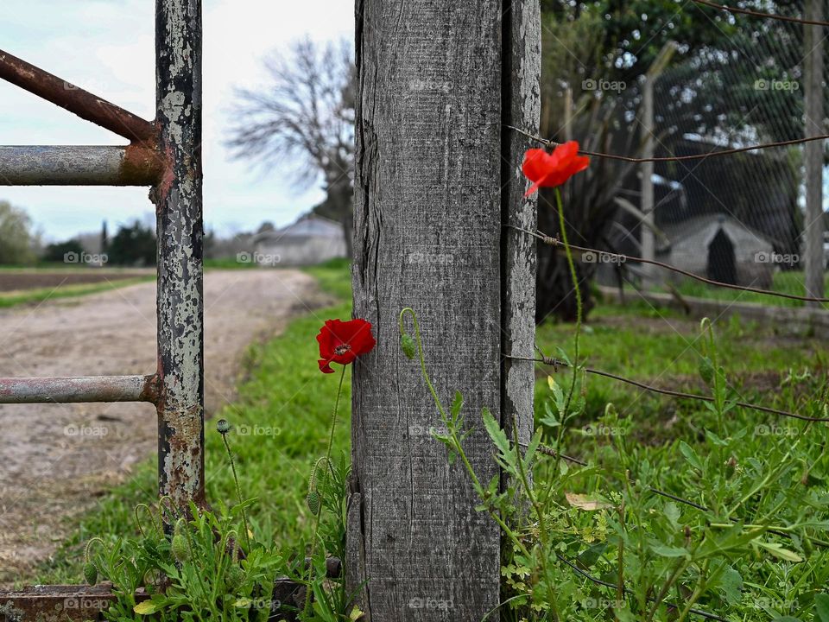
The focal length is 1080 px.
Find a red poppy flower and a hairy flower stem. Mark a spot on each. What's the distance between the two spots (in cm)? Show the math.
Red poppy flower: at (553, 166), depth ≈ 107.4 cm
Hairy flower stem: at (579, 312), depth ≈ 107.5 cm
Gap in the image plane ≈ 14.8 cm
Depth gap = 107.5 - 107.4 = 0.1 cm
Total distance = √(gap in the image plane² + depth gap²) = √(14.8² + 0.1²) = 14.8 cm
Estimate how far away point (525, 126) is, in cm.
118.5
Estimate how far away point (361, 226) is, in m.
1.190
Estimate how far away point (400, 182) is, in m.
1.179
